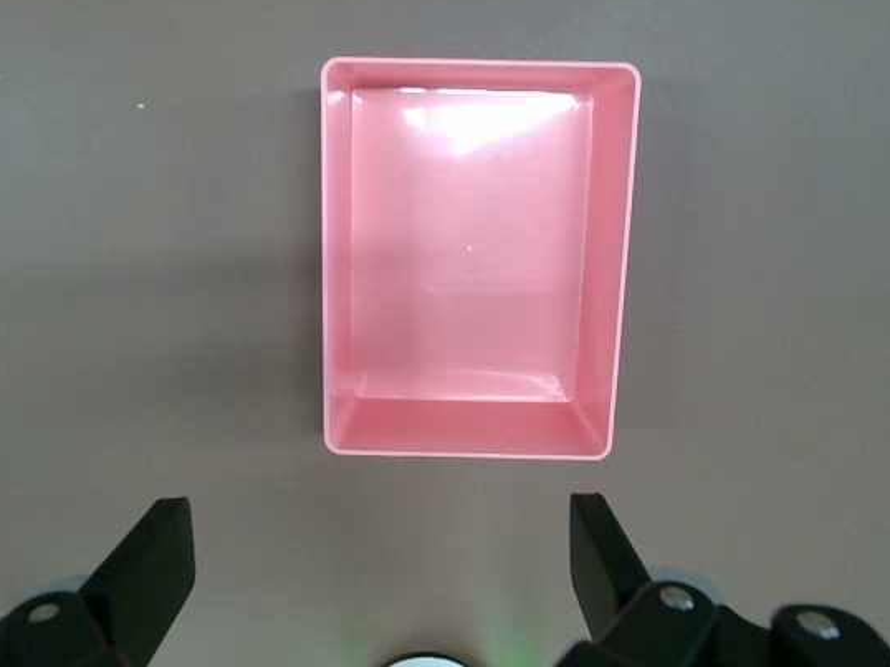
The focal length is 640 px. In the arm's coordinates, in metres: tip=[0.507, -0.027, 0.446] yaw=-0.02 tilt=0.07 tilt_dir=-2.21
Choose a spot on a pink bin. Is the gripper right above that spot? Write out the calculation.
Pink bin: at (602, 270)
Where the gripper would land: (427, 252)
Error right in the picture ≈ 0.151 m
Error up in the picture ≈ -0.009 m
Picture right, in the arm's axes = (cos(yaw), sin(yaw)) = (cos(-0.02), sin(-0.02)) = (1.000, -0.020)
Picture up, in the arm's axes = (-sin(yaw), cos(yaw)) = (0.020, 1.000)
Move = error right × picture right + error up × picture up = 0.151 × (1.000, -0.020) + (-0.009) × (0.020, 1.000) = (0.151, -0.012) m
Target = tip + move = (0.507, -0.027) + (0.151, -0.012) = (0.658, -0.039) m
Length of the move = √(0.151² + (-0.012)²) = 0.151 m
Lined up (within 0.02 m)? 0.151 ≥ 0.02, so no
